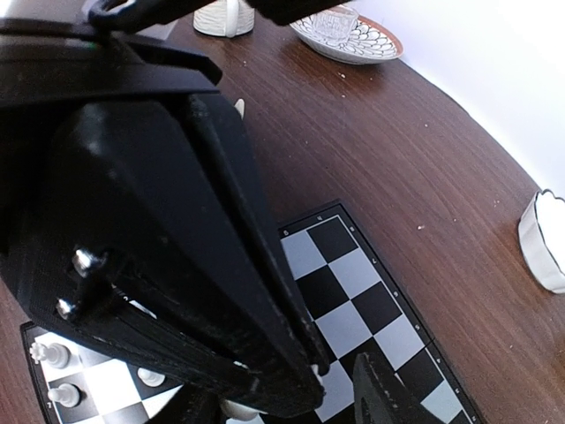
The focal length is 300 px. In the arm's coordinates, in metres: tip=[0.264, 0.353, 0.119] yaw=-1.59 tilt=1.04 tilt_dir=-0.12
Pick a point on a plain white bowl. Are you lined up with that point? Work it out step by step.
Plain white bowl: at (534, 230)
Where the gripper would land if lowered straight down: (291, 370)
Gap right in the image ≈ 0.296 m
Gap up in the image ≈ 0.121 m
Image right, in the arm's axes = (cos(yaw), sin(yaw)) = (cos(-1.59), sin(-1.59)) = (-0.019, -1.000)
Image up, in the arm's axes = (-sin(yaw), cos(yaw)) = (1.000, -0.019)
Move = gap right · image right + gap up · image up = 0.296 · (-0.019, -1.000) + 0.121 · (1.000, -0.019) = (0.115, -0.298) m
Goal = tip + move = (0.264, 0.353) + (0.115, -0.298) = (0.379, 0.055) m
Length of the move = √(0.115² + (-0.298)²) = 0.319 m
Lined up (within 0.02 m)? 0.319 ≥ 0.02, so no
